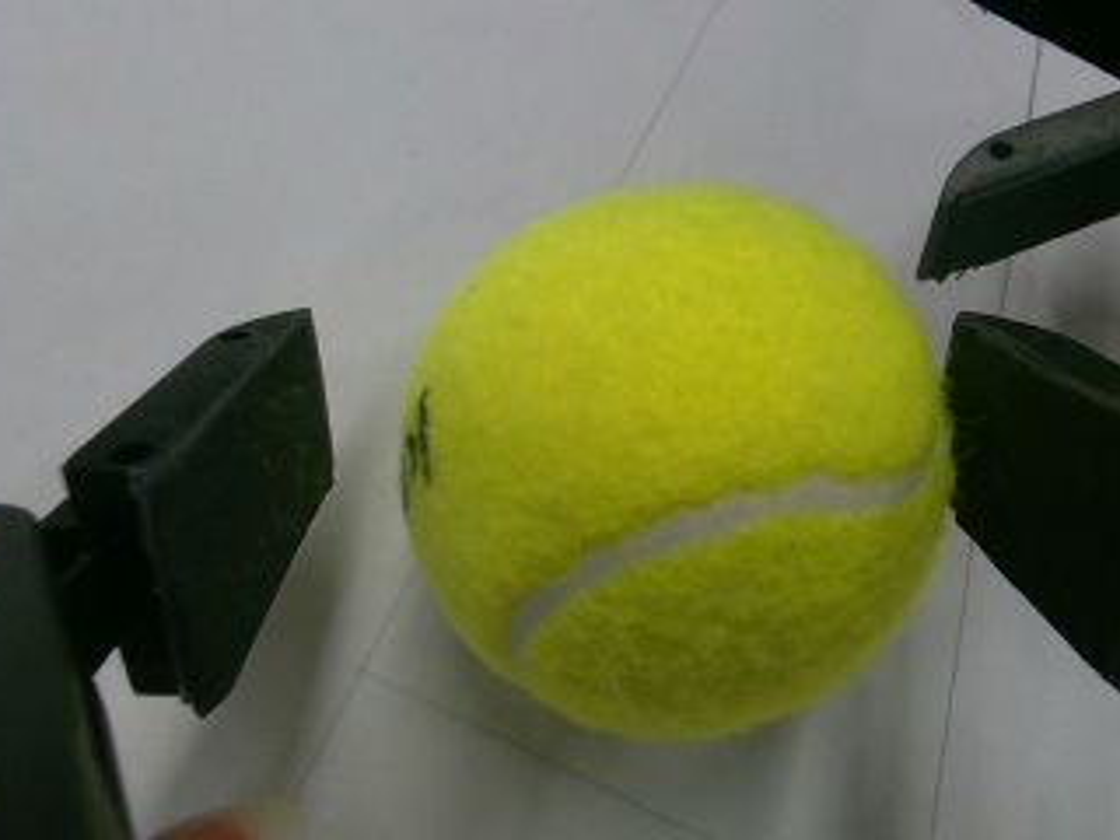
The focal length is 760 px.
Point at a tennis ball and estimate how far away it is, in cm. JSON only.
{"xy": [680, 460], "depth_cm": 6.6}
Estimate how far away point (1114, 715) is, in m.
0.142
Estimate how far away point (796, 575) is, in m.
0.068
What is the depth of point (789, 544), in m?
0.067
